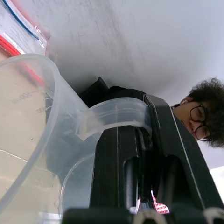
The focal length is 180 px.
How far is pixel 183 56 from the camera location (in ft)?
2.56

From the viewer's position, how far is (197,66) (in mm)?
814

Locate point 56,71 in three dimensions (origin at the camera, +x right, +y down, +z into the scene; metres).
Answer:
(-0.028, -0.020, 0.093)

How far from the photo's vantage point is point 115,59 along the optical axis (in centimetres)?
78.3

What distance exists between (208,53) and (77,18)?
0.56m

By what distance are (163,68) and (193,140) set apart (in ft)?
2.66

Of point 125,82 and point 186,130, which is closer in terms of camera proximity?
point 186,130

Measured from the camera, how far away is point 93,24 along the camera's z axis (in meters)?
0.65

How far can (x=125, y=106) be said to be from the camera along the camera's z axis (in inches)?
2.97

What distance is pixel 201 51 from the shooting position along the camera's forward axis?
0.77 meters

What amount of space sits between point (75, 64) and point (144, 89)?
1.146ft

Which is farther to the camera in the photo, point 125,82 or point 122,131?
point 125,82

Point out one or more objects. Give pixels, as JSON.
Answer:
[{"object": "clear cup", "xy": [16, 140]}]

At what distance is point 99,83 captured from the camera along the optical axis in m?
0.79

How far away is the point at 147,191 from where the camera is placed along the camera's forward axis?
0.224ft

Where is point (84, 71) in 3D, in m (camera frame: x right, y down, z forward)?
(-0.124, -0.181, 0.825)

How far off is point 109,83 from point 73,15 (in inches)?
13.39

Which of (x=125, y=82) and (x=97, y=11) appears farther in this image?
(x=125, y=82)
